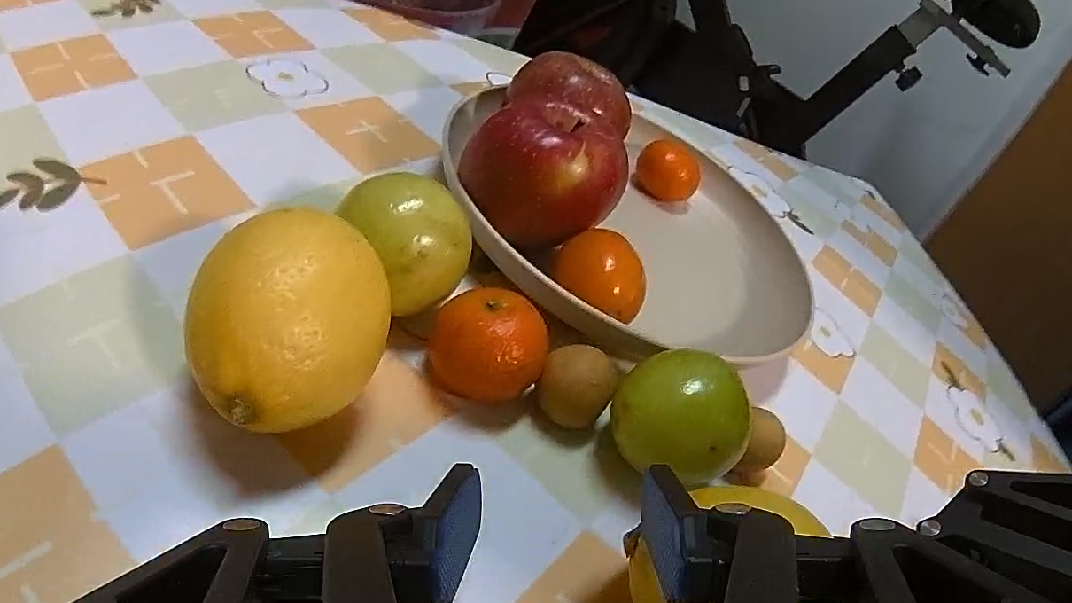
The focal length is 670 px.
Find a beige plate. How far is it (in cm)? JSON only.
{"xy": [742, 293], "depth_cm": 32.9}
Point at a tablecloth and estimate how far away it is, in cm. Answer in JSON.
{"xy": [87, 338], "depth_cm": 16.0}
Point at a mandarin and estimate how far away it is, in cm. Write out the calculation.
Pixel: (490, 342)
Edge pixels: (431, 324), (544, 364)
Size in pixels = sqrt((544 - 431)^2 + (364 - 324)^2) = 120 px
True size: about 3.7 cm
Depth = focal length * true size / size in pixels = 670 * 3.7 / 120 = 20.7 cm
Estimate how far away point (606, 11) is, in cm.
124.7
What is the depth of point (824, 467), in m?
0.268
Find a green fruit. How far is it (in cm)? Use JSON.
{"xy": [680, 409], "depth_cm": 19.9}
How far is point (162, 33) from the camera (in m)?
0.278
